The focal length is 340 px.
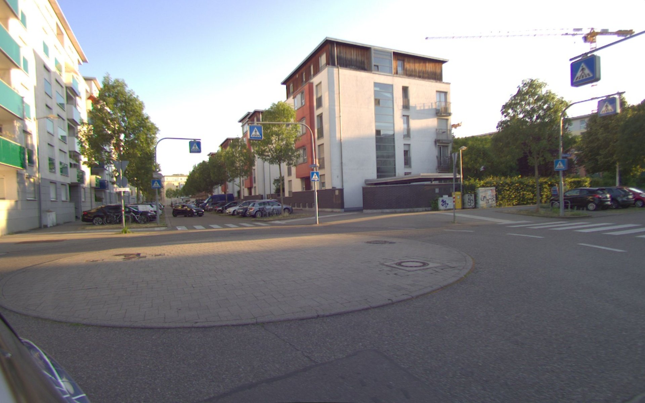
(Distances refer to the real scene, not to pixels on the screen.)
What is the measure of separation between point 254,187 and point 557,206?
4208 centimetres

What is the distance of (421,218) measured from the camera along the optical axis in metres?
19.9

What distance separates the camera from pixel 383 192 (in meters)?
24.3

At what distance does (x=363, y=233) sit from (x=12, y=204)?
19269mm

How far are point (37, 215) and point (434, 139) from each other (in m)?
33.6

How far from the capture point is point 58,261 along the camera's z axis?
27.7 ft

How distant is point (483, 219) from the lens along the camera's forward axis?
61.6 feet

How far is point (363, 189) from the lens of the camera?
1210 inches

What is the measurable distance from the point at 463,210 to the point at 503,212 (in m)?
2.61

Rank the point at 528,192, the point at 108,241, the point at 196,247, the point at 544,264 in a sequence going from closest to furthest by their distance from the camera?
the point at 544,264, the point at 196,247, the point at 108,241, the point at 528,192

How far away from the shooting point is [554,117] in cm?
1898

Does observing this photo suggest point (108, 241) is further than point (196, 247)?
Yes

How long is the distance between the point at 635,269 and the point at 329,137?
81.0ft

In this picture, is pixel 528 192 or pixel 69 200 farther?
pixel 69 200

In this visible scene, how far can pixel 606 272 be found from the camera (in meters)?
5.94

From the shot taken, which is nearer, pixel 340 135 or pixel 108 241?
pixel 108 241

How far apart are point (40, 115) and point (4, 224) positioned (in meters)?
9.61

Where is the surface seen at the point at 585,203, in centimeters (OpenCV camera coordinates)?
(1794, 19, 2241)

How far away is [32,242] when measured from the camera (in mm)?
14561

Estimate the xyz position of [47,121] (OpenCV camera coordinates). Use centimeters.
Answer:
(-1985, -561, 2461)

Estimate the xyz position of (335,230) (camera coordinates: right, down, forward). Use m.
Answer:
(0.87, 1.44, 16.71)

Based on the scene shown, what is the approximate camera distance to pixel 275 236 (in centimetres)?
1335

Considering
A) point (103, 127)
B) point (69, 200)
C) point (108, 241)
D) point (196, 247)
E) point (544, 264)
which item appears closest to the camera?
point (544, 264)
